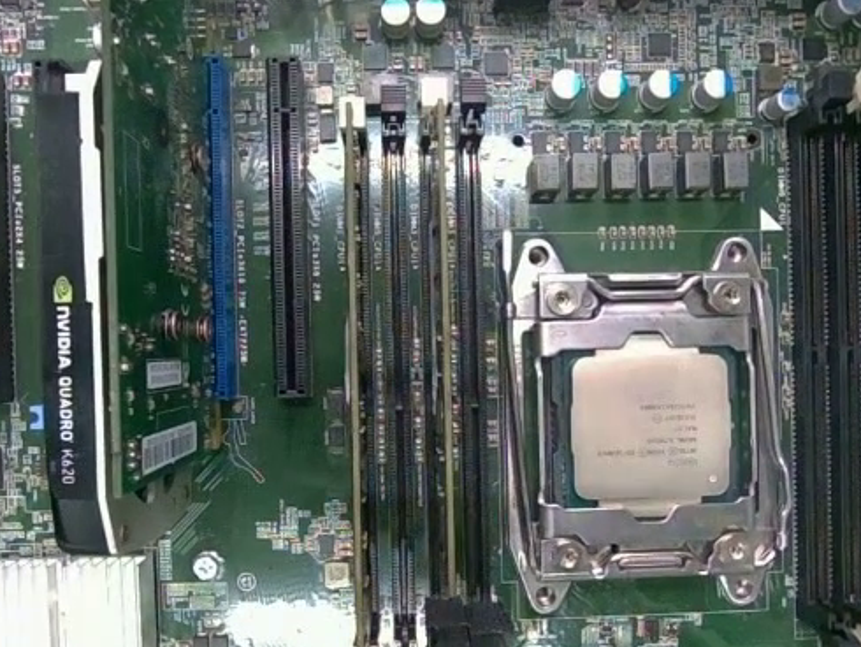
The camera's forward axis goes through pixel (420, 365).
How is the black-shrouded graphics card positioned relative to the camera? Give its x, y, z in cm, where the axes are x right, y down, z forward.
(-5.9, -1.4, 12.1)
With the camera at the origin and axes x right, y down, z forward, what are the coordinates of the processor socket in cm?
(6.1, 1.5, 18.7)
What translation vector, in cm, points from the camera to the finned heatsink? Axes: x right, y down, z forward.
(-9.5, 7.1, 18.0)
